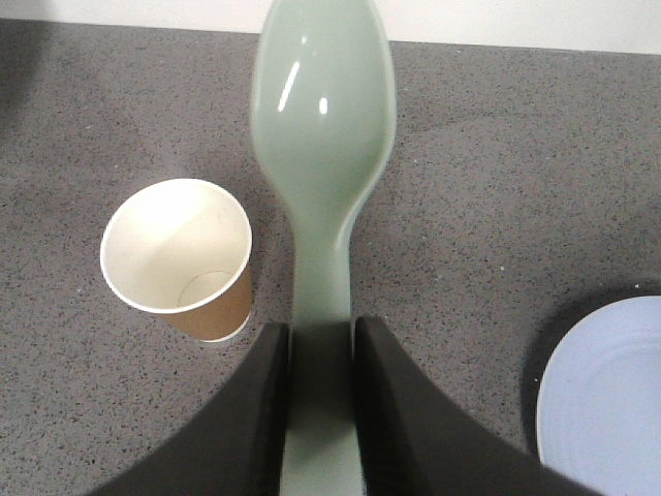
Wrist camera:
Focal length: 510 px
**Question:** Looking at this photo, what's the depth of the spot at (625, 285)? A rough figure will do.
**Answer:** 42 cm from the camera.

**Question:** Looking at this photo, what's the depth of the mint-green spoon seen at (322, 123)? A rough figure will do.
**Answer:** 16 cm from the camera.

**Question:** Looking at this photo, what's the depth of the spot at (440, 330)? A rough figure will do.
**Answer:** 41 cm from the camera.

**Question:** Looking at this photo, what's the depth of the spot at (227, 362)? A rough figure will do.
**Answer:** 40 cm from the camera.

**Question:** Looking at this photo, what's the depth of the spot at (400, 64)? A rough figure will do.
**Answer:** 54 cm from the camera.

